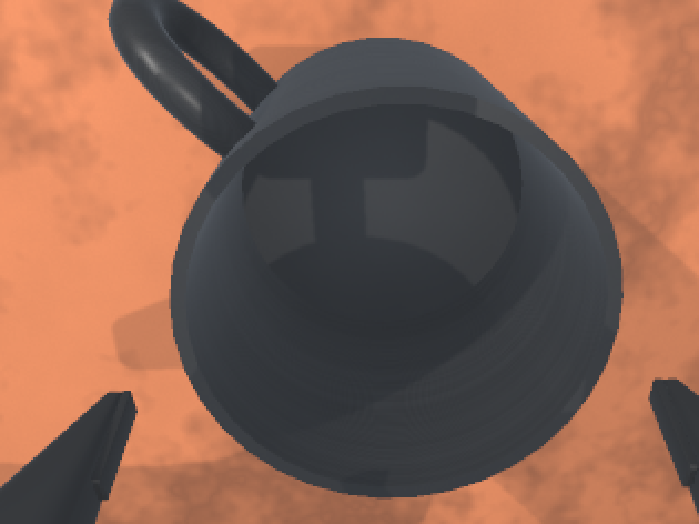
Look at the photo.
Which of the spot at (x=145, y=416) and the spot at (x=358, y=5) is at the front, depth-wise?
spot at (x=358, y=5)
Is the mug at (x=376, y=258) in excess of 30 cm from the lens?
No.
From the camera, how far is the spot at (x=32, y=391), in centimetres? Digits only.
25.6
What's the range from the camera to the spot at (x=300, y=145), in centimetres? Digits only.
22.0
